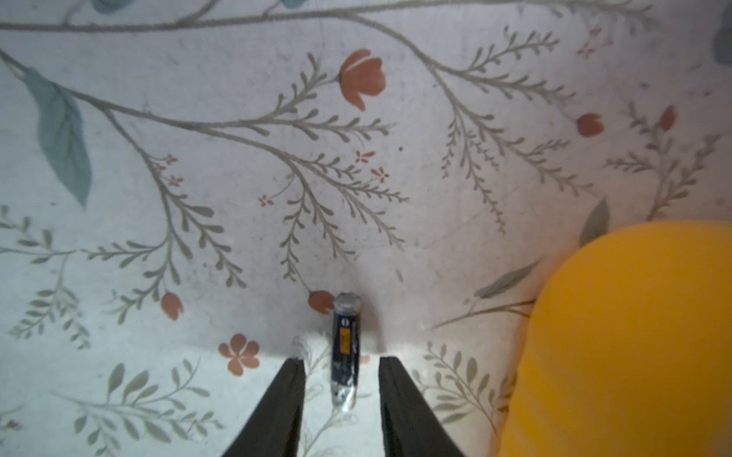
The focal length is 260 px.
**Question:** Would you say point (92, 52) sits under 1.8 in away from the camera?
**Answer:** No.

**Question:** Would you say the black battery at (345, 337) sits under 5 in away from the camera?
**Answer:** Yes.

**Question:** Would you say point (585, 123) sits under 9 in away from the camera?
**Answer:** Yes.

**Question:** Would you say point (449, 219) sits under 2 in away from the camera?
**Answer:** No.

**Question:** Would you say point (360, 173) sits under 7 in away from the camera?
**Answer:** Yes.

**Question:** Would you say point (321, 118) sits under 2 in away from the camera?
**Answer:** No.

